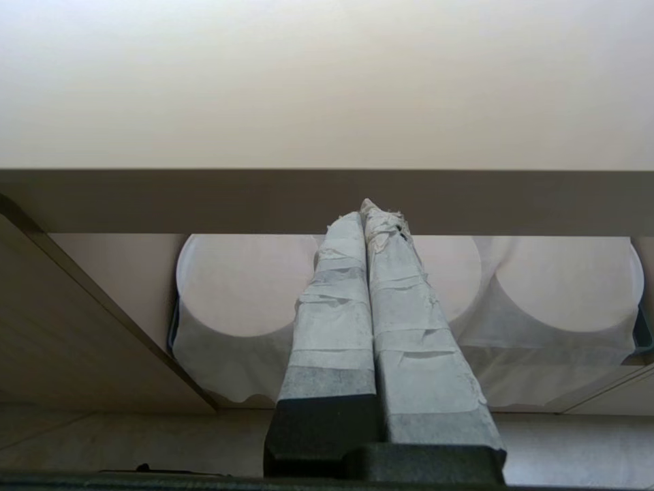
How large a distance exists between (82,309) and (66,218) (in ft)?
0.594

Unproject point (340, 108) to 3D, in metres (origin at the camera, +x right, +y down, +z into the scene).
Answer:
(0.010, -0.102, 0.325)

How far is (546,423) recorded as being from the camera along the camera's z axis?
102.3 cm

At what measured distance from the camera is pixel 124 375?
742 millimetres

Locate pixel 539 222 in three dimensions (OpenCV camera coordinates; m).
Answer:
(0.175, -0.019, 0.358)

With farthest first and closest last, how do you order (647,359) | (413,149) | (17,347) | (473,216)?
(647,359)
(17,347)
(473,216)
(413,149)

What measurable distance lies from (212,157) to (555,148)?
23.7 centimetres

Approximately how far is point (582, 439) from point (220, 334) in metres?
0.886

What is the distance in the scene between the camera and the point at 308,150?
11.92 inches

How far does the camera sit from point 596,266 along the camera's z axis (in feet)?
2.322

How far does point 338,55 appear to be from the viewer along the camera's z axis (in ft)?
1.176

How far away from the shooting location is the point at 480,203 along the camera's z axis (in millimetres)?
331

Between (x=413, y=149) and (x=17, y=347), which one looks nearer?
(x=413, y=149)

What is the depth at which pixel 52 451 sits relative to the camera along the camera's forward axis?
1.010 metres

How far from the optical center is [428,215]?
0.346 metres

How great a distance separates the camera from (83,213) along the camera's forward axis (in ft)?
1.162

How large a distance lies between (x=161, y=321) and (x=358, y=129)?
48.6cm

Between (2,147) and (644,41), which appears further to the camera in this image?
(644,41)

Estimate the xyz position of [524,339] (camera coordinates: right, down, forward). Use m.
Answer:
(0.306, 0.145, 0.670)

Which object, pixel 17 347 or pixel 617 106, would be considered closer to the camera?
pixel 617 106

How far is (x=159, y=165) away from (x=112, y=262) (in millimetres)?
269

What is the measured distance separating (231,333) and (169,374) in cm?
16.6

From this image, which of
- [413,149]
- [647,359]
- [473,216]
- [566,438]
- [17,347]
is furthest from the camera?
[566,438]
